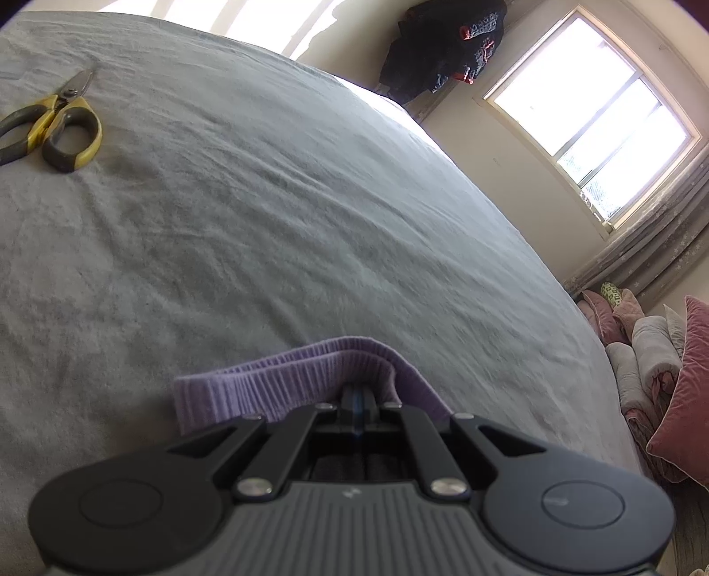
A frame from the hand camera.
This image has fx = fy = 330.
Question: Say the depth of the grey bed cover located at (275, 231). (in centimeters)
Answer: Close to 21 centimeters.

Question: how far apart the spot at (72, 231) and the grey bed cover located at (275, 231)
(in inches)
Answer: Looks like 5 inches.

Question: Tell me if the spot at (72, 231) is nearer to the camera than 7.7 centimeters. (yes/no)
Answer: no

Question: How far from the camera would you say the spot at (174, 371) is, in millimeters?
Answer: The depth is 115 millimeters.

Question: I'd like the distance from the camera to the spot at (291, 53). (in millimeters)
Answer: 1346 millimeters from the camera.

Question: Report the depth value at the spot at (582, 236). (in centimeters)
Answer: Around 194 centimeters.

